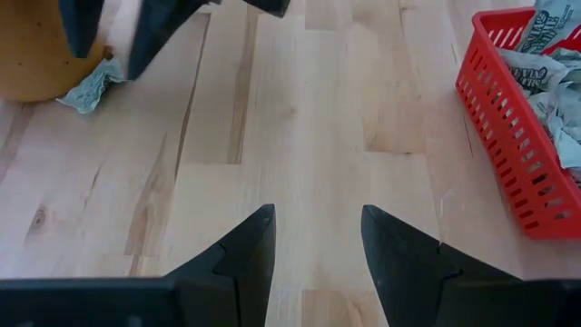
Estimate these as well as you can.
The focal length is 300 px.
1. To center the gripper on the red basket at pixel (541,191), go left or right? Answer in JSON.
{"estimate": "right"}
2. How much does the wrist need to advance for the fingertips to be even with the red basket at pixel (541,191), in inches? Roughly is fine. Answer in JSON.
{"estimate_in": 2}
